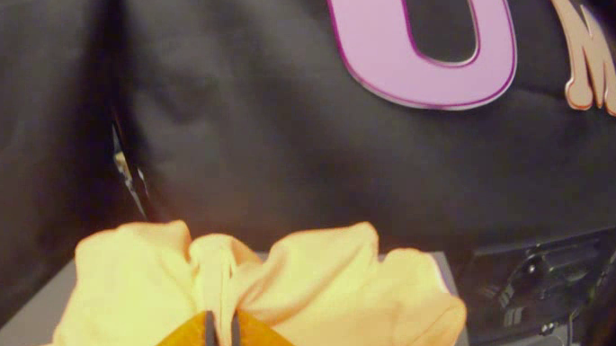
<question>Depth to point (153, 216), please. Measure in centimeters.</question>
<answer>~53.5cm</answer>
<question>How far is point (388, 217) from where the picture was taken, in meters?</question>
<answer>~0.491m</answer>
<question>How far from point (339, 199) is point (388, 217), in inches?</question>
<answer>~3.7in</answer>
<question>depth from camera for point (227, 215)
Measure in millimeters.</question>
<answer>~522mm</answer>
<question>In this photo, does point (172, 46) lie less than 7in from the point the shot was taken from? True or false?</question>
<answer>false</answer>
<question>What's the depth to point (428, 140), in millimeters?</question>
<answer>~424mm</answer>
